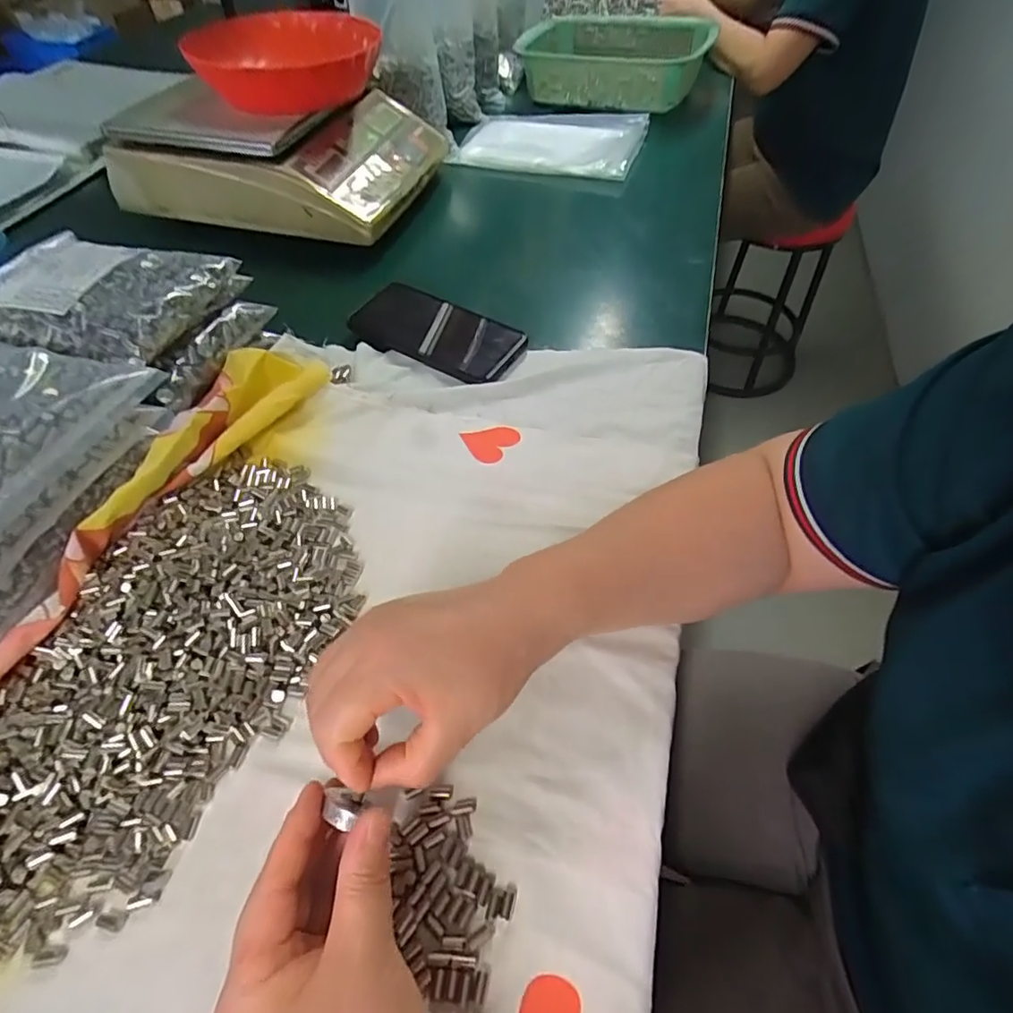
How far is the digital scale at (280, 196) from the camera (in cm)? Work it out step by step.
Edges: (118, 207), (448, 144)
Physical size parallel to the image plane ≈ 40.5 cm
Size in pixels = √((448 - 118)² + (207 - 144)²) = 336 px
Focal length ≈ 560 px
Depth = focal length · physical size / size in pixels = 560 · 40.5 / 336 = 67.5 cm
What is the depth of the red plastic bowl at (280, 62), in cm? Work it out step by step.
Edges: (179, 50), (381, 42)
Physical size parallel to the image plane ≈ 23.3 cm
Size in pixels = √((381 - 179)² + (50 - 42)²) = 202 px
Depth = focal length · physical size / size in pixels = 560 · 23.3 / 202 = 64.6 cm
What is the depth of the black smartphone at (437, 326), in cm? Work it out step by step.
Edges: (361, 306), (512, 364)
Physical size parallel to the image plane ≈ 15.2 cm
Size in pixels = √((512 - 361)² + (364 - 306)²) = 162 px
Depth = focal length · physical size / size in pixels = 560 · 15.2 / 162 = 52.5 cm
